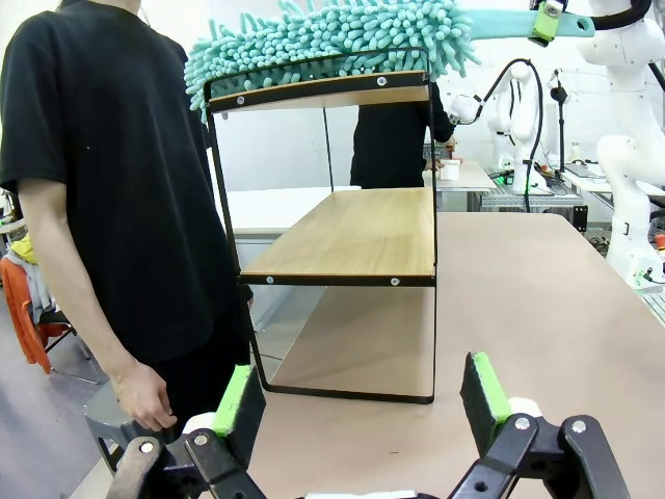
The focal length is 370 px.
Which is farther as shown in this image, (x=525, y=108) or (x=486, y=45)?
(x=486, y=45)

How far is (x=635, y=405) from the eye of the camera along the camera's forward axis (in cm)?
32.0

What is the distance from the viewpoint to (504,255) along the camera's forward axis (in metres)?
0.76

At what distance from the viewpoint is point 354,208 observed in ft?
1.92

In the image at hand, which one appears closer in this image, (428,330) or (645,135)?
(428,330)

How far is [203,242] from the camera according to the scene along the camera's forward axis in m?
0.63

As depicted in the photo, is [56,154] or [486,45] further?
[486,45]

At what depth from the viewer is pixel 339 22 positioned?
26.5cm

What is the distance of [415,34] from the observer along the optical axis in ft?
0.83

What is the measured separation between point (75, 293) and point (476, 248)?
77.1 cm

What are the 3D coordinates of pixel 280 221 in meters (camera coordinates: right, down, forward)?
(-0.204, -0.156, 1.243)

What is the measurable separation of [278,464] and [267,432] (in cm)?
5.0

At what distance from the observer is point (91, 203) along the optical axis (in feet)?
1.43

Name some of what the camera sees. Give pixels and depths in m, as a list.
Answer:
- person (104,155): 0.435 m

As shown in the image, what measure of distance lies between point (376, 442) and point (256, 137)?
2294 millimetres

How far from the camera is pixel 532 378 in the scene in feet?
1.33

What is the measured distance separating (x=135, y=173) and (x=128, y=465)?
49.9 cm

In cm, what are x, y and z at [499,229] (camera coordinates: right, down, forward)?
(41.5, -10.2, 91.7)
